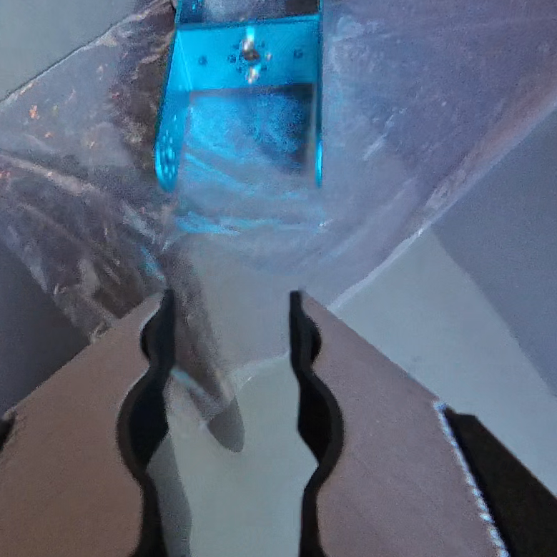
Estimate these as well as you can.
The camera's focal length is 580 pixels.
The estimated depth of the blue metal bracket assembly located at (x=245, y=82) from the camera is 0.244 m.
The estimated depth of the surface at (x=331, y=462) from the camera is 0.088 m.
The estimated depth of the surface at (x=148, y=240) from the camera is 0.213 m.
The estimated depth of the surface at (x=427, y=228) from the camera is 0.207 m.
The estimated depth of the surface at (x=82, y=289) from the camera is 0.204 m.
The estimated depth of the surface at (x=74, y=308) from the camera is 0.200 m.
